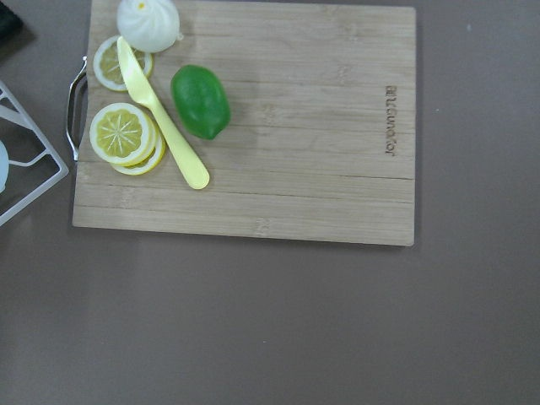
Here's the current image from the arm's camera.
Operator: What depth would a depth sensor at the camera report for point <98, 254> in inches? Roughly is fine. Number only.
Robot: 15
Operator: Depth of point <44, 259> from the viewer in inches? Roughly is fine. Number only.
Robot: 15
Operator: Report the depth value at point <159, 133>. I need it in inches. Roughly is fine. Number only.
Robot: 15
Operator: Tell me how far into the scene point <456, 339> sits, measured from the camera. I need it in inches. Roughly is fine. Number only.
Robot: 15
